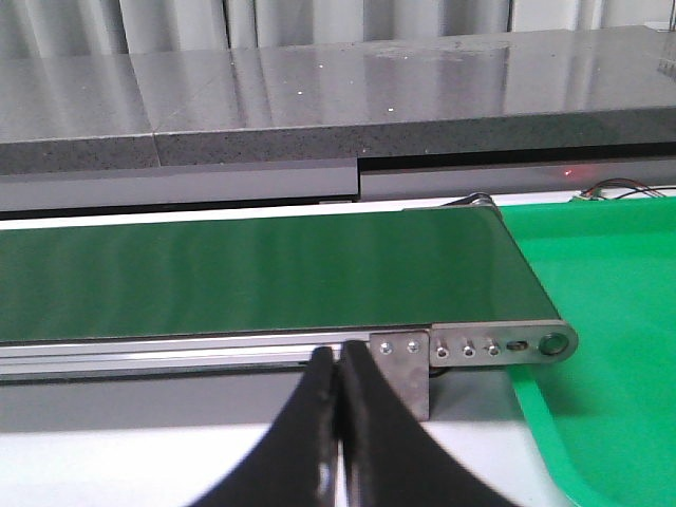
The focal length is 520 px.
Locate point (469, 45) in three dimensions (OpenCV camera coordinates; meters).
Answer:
(0.248, -0.360, 0.966)

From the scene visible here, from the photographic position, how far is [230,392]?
357mm

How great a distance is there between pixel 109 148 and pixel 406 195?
0.340m

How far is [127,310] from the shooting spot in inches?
12.78

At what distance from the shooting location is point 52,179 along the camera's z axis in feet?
1.992

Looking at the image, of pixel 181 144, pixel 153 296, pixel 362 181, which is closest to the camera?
pixel 153 296

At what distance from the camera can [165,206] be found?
24.79 inches

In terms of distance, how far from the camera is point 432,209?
424mm

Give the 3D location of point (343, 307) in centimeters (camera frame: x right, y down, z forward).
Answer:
(0.5, 4.0, 31.3)

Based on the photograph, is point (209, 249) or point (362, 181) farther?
point (362, 181)

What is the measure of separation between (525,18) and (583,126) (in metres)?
0.673

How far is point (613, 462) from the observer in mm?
287

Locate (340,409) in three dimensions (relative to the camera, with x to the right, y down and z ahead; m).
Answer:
(0.001, 0.028, 0.088)

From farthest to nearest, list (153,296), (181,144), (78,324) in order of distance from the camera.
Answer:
(181,144) > (153,296) > (78,324)

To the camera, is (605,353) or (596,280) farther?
(596,280)

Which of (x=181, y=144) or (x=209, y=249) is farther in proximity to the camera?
(x=181, y=144)

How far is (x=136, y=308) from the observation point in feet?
1.067

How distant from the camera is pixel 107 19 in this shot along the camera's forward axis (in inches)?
43.95

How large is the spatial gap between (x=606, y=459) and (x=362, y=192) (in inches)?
15.56

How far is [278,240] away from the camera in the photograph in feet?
1.289

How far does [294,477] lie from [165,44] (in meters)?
1.255

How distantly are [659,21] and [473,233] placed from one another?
1.048m

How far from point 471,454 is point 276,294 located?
0.149 metres
